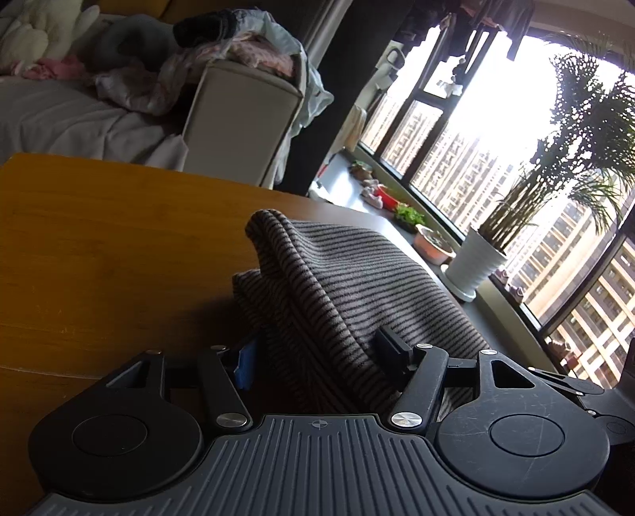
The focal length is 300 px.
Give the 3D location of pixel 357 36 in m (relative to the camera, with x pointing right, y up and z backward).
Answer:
(0.160, 0.913, -0.942)

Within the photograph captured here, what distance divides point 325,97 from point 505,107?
6.609 feet

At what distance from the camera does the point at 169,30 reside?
0.773m

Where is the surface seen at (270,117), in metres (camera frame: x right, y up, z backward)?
(-0.110, 0.336, -0.629)

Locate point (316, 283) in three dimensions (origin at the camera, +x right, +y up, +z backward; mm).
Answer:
(-1, -10, -135)

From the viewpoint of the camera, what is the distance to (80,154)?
490mm

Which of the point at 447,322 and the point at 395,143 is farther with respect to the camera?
the point at 395,143

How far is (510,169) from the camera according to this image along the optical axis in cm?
192.4

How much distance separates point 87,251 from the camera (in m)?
0.173

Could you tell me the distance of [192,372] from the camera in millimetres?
87

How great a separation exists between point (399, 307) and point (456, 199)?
2620 mm

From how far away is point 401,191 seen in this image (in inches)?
111.58

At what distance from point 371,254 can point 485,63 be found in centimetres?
310.7

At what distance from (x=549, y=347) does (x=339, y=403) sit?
1.971m

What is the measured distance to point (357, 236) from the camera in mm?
195

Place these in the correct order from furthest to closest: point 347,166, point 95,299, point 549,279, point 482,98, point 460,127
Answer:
1. point 347,166
2. point 460,127
3. point 482,98
4. point 549,279
5. point 95,299

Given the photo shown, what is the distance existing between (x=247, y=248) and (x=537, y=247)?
6.832 feet

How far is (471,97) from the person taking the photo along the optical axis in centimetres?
223.6

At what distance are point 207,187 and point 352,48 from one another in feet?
3.460

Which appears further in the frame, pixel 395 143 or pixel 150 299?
pixel 395 143

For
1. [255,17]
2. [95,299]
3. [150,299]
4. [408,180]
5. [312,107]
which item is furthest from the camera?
[408,180]

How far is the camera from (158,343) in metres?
0.156
